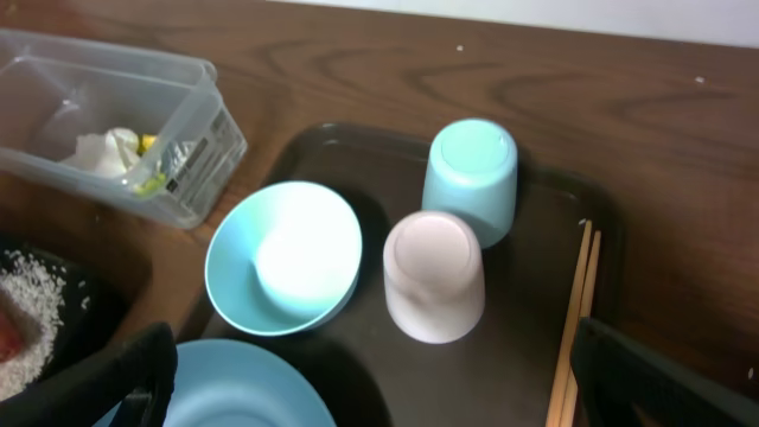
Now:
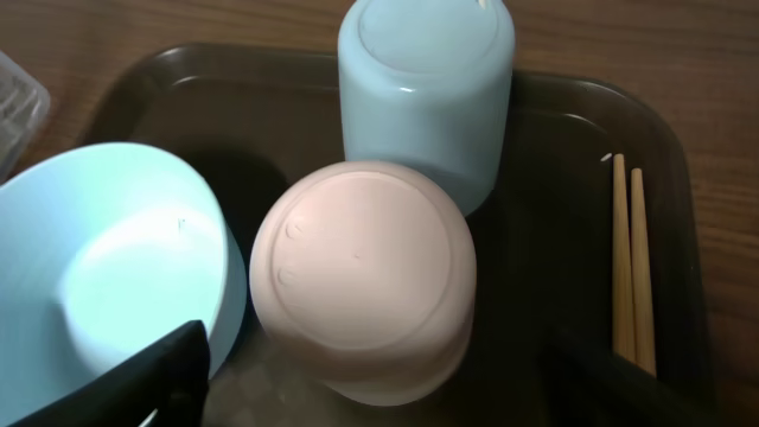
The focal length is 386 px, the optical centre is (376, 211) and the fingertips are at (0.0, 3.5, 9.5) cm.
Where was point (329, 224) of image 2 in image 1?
[419, 237]
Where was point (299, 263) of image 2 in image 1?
[406, 252]
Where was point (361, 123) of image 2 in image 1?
[436, 191]
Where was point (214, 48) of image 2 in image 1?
[349, 126]
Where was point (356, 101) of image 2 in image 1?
[434, 181]
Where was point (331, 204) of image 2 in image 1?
[421, 229]
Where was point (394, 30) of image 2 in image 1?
[458, 150]
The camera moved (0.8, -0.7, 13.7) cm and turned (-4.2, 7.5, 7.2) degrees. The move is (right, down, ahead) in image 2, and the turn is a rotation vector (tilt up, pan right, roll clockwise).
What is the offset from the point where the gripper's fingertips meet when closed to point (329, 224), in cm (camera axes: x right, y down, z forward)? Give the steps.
In image 1: (419, 237)
Lens distortion: small
Without the rotation = (419, 237) rotated by (4.2, -7.5, -7.2) degrees = (369, 206)
Parallax in x = 369 - 329 = 40 px
Pixels from centre = 369 - 376 = -7 px
Depth = (focal length × move right - pixels from centre × move ahead) / parallax = (386 × 0.8 - (-7) × 13.7) / 40 = (308.8 - (-95.9)) / 40 = 404.7 / 40 = 10.1 cm
Right of the camera = (x - centre x) × depth / focal length = (329 - 376) × 10.1 / 386 = -1.2 cm
Down from the camera = (y - centre y) × depth / focal length = (224 - 211) × 10.1 / 386 = 0.3 cm
From the fingertips = (right, down, depth) - fingertips = (-1.2, 0.3, 10.1) - (0.0, 3.5, 9.5) = (-1.2, -3.2, 0.6) cm
If I closed now, would that point be between the fingertips? no
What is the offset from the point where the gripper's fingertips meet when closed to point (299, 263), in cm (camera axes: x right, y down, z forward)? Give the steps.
In image 1: (406, 252)
Lens distortion: small
Without the rotation = (406, 252) rotated by (4.2, -7.5, -7.2) degrees = (359, 223)
Parallax in x = 359 - 299 = 60 px
Pixels from centre = 359 - 376 = -17 px
Depth = (focal length × move right - pixels from centre × move ahead) / parallax = (386 × 0.8 - (-17) × 13.7) / 60 = (308.8 - (-232.9)) / 60 = 541.7 / 60 = 9.0 cm
Right of the camera = (x - centre x) × depth / focal length = (299 - 376) × 9.0 / 386 = -1.8 cm
Down from the camera = (y - centre y) × depth / focal length = (263 - 211) × 9.0 / 386 = 1.2 cm
From the fingertips = (right, down, depth) - fingertips = (-1.8, 1.2, 9.0) - (0.0, 3.5, 9.5) = (-1.8, -2.3, -0.5) cm
If I closed now, would that point be between the fingertips? no
